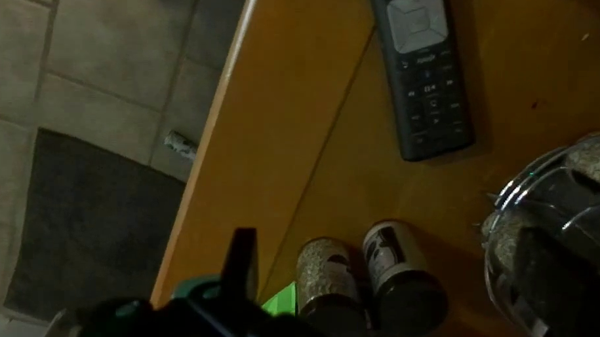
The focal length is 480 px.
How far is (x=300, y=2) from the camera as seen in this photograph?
1.056ft

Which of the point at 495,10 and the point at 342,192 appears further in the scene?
the point at 342,192

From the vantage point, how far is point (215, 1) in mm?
1124

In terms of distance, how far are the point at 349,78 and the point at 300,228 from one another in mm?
126

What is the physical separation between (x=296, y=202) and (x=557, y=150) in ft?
0.666

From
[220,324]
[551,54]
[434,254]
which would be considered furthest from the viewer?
[434,254]

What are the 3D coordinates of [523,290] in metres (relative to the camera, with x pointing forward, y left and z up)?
(0.153, -0.071, -0.039)

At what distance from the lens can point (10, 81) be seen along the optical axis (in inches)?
47.12

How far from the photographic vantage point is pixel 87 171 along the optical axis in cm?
128.3

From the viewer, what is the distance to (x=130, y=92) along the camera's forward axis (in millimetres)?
1204

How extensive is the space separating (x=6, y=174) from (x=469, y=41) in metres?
1.317

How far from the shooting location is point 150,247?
137.2cm

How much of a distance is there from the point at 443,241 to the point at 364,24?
19.0cm

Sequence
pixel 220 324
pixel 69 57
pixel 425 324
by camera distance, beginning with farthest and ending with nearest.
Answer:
pixel 69 57, pixel 425 324, pixel 220 324

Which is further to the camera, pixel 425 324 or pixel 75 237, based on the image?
pixel 75 237

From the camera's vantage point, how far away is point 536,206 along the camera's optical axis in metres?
0.370

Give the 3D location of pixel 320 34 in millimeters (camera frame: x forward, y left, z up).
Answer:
(329, -14, 91)

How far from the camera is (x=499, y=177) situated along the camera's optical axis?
1.239 ft

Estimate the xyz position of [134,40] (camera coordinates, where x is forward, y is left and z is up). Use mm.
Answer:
(1157, 394, 305)

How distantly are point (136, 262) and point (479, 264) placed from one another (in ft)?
3.876

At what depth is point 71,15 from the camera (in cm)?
113.8

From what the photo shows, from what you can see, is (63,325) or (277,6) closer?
(277,6)

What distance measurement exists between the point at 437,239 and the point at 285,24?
8.33 inches
